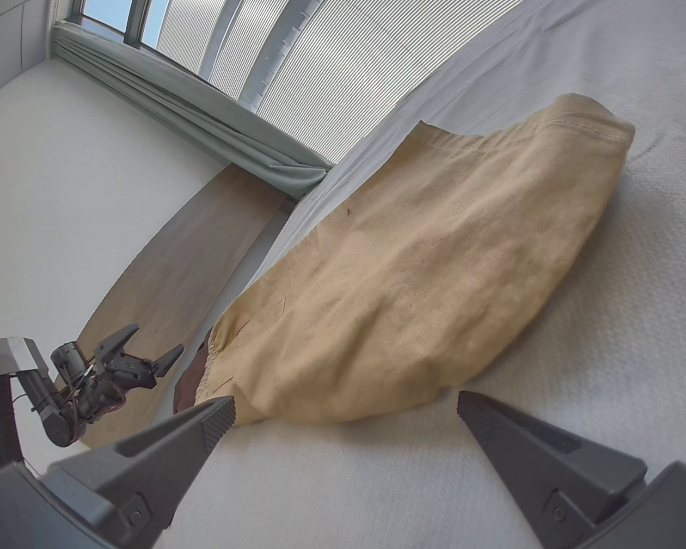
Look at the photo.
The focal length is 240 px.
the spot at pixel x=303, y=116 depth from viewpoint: 108.2 cm
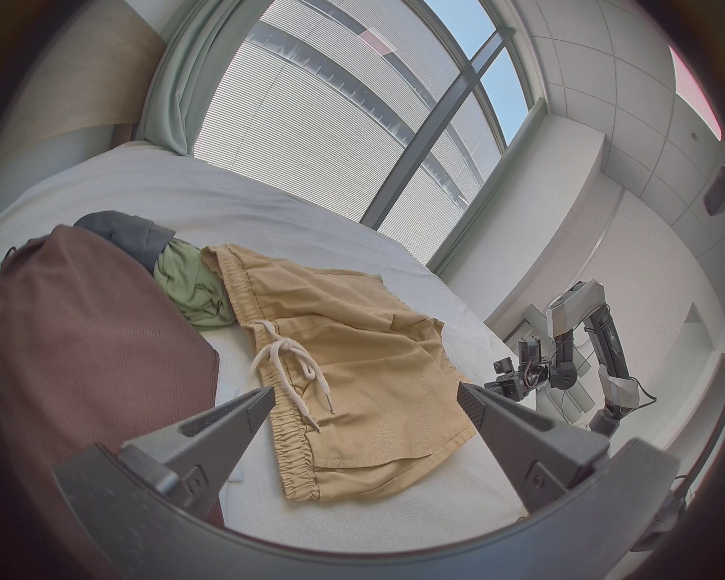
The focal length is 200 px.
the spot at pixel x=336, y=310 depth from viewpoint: 24.5 cm
